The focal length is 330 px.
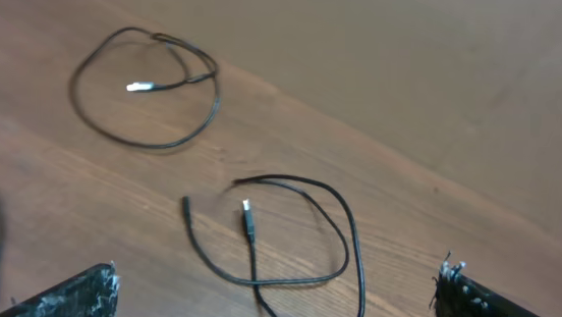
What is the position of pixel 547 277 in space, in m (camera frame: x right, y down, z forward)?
(0.477, 0.213, 0.580)

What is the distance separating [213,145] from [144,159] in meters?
0.10

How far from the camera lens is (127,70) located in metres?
0.51

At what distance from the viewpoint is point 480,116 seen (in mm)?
631

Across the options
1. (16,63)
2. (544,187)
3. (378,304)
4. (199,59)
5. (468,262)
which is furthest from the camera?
(544,187)

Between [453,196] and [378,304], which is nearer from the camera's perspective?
[378,304]

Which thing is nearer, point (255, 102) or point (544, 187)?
point (255, 102)

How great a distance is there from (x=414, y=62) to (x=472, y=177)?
0.29 m

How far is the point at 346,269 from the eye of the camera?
1.329ft

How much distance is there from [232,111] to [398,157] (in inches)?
13.82

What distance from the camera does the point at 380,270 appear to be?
42.7 cm

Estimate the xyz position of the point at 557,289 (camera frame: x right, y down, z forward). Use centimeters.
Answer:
(48.5, 23.0, 56.7)

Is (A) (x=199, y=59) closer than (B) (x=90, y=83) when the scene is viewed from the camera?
No

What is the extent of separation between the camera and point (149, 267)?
0.31m

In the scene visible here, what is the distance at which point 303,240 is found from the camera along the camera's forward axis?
1.350 feet

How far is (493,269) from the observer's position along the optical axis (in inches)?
20.92

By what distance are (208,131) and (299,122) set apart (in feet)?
0.62

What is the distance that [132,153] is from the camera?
400 mm

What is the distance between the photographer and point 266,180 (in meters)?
0.46

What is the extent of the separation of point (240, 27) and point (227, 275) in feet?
1.56

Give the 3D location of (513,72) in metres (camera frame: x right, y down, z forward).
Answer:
(0.407, -0.150, 0.577)

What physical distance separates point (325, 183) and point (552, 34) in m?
0.44

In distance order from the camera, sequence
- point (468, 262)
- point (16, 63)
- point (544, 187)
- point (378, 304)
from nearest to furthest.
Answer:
point (378, 304), point (16, 63), point (468, 262), point (544, 187)
